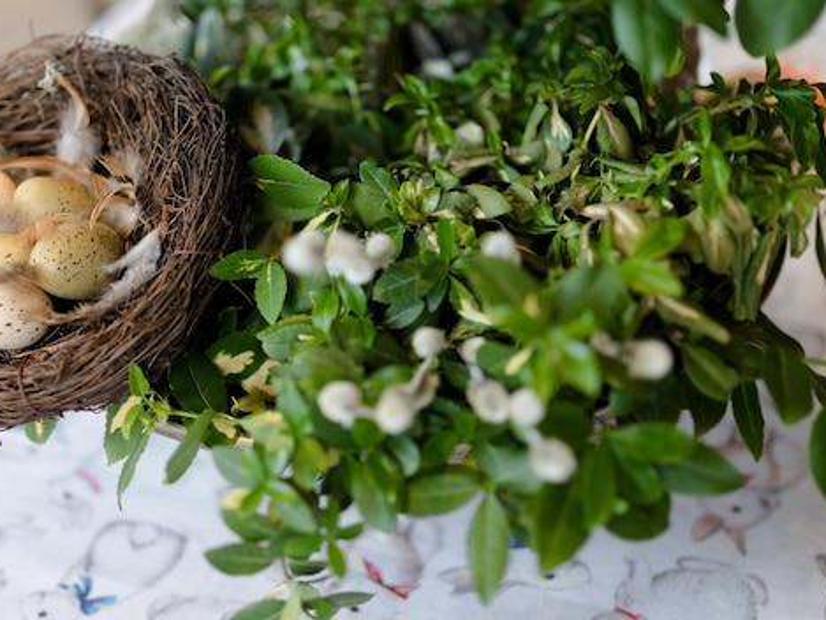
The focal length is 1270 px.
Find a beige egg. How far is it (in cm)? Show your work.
Location: (76, 259)
Opposite edges: (37, 277), (120, 238)
Span in pixels = sqrt((120 - 37)^2 + (277 - 238)^2) = 92 px
Real span: about 3.2 cm
Distance from the camera = focal length * real span / span in pixels = 1270 * 3.2 / 92 = 44.2 cm
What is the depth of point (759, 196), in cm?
38.2
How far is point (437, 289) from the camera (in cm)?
39.6
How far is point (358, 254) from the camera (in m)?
0.379
